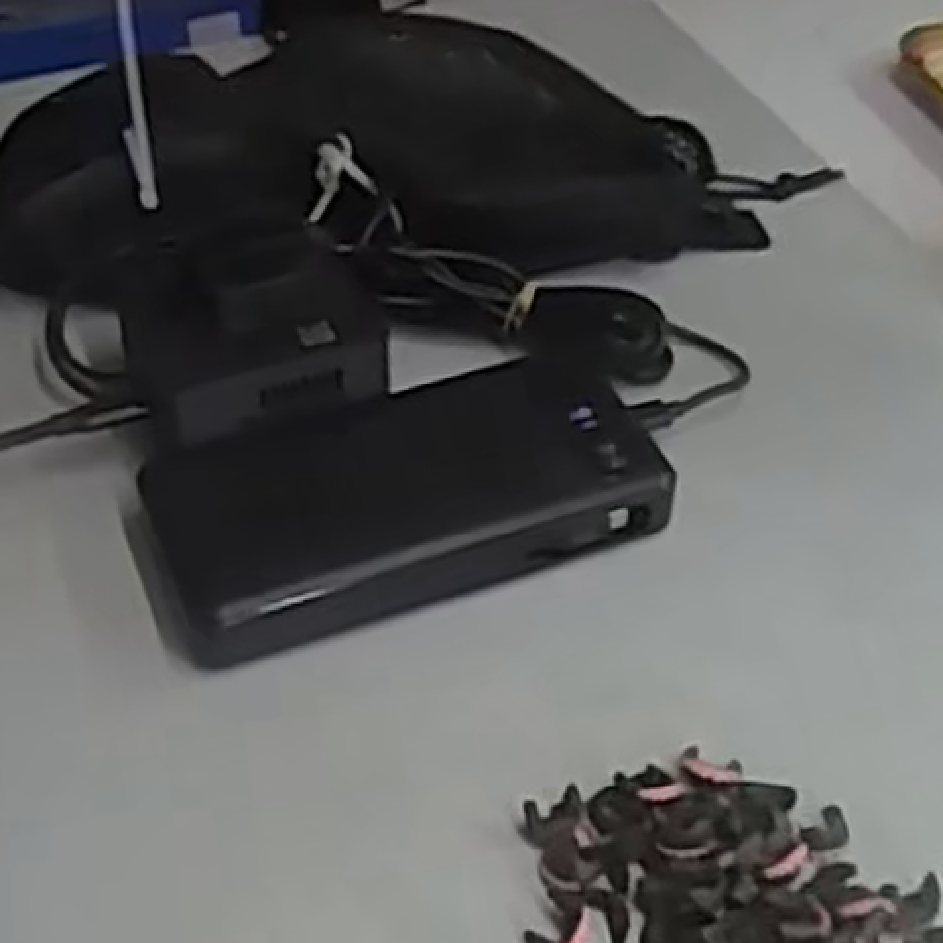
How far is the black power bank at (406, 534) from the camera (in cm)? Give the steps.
Endpoints: (145, 575), (647, 429)
Real size ≈ 16.5 cm
Size in the image = √((647 − 145)² + (575 − 429)²) = 523 px
Focal length ≈ 1470 px
Depth = focal length × real size ÷ size in the image = 1470 × 16.5 ÷ 523 = 46.4 cm
